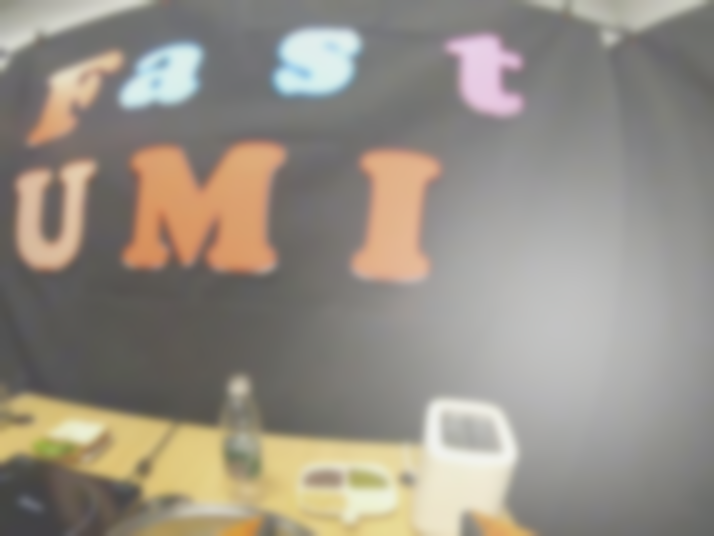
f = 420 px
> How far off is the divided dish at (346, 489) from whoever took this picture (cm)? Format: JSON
{"answer_cm": 53.1}
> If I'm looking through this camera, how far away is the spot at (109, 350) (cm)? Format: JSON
{"answer_cm": 82.7}
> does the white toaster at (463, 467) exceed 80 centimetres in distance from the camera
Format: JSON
{"answer": false}
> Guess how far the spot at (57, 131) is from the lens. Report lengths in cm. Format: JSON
{"answer_cm": 78.9}
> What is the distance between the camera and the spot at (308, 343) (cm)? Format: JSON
{"answer_cm": 82.7}
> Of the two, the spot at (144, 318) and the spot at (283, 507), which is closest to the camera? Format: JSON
{"answer": "spot at (283, 507)"}
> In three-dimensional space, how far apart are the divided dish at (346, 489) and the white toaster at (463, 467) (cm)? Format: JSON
{"answer_cm": 22.4}
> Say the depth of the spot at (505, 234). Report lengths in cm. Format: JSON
{"answer_cm": 82.5}
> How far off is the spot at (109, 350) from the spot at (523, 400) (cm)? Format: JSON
{"answer_cm": 94.3}
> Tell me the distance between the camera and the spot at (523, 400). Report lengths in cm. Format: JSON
{"answer_cm": 83.1}
